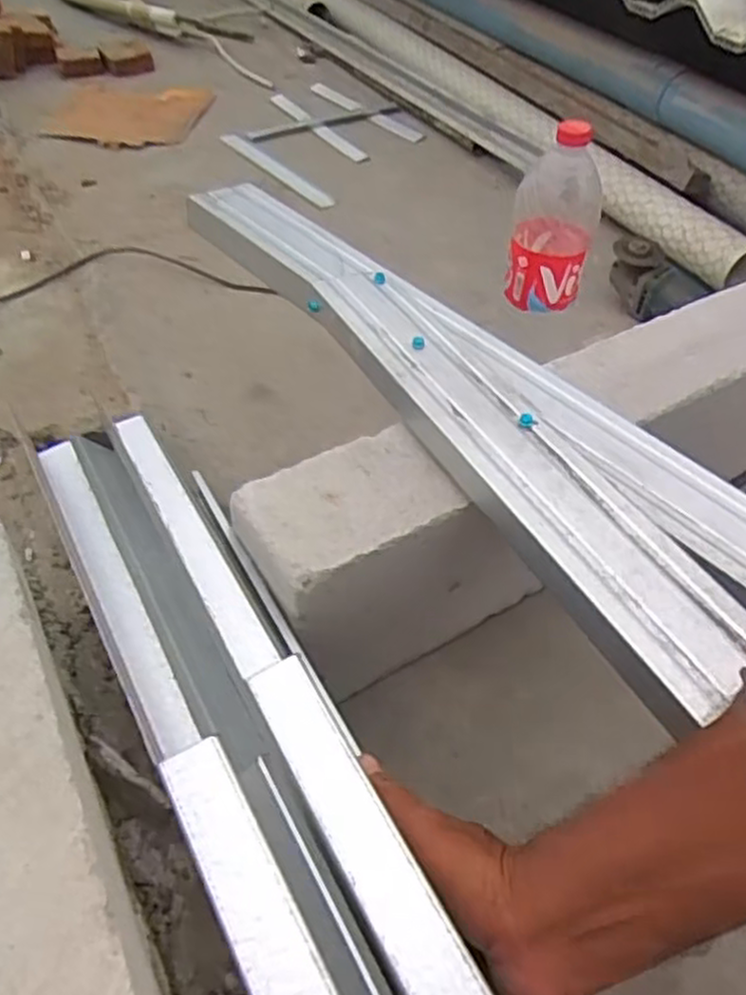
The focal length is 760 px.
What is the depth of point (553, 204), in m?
0.748
